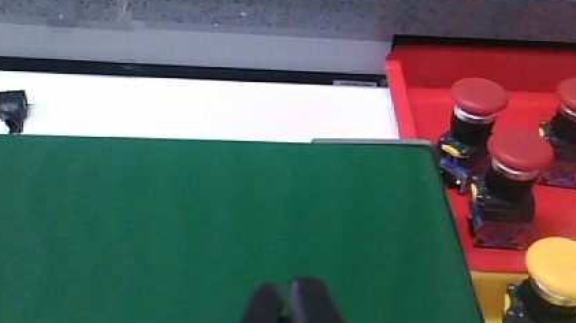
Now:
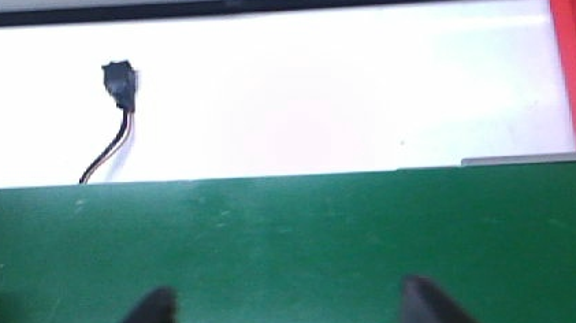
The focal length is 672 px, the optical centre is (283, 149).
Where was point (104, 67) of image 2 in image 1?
[0, 93]
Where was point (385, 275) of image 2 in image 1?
[239, 208]
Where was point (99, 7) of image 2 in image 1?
[5, 58]
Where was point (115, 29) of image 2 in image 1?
[17, 74]
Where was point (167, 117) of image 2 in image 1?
hidden
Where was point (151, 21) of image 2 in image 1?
[52, 72]
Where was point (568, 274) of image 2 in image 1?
[391, 213]
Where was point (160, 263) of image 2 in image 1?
[31, 191]
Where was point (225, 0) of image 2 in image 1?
[123, 63]
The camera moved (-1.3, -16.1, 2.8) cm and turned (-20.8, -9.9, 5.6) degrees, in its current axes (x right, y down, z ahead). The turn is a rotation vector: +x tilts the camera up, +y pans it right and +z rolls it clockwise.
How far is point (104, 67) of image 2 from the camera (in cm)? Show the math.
In image 1: (0, 93)
Lens distortion: small
Without the rotation = (0, 93) rotated by (20.8, 9.9, -5.6) degrees = (94, -136)
Shift in y = -136 - 67 = -203 px
Pixels from centre = -136 - 149 = -285 px
Depth = (focal length · move down - pixels from centre · move ahead) / shift = (672 · (-16.1) - (-285) · 2.8) / (-203) = (-10819.2 - (-798)) / (-203) = -10021.2 / (-203) = 49.4 cm
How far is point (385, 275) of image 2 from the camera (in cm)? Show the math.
In image 1: (239, 208)
Lens distortion: small
Without the rotation = (239, 208) rotated by (20.8, 9.9, -5.6) degrees = (351, -43)
Shift in y = -43 - 275 = -318 px
Pixels from centre = -43 - 149 = -192 px
Depth = (focal length · move down - pixels from centre · move ahead) / shift = (672 · (-16.1) - (-192) · 2.8) / (-318) = (-10819.2 - (-537.6)) / (-318) = -10281.6 / (-318) = 32.3 cm
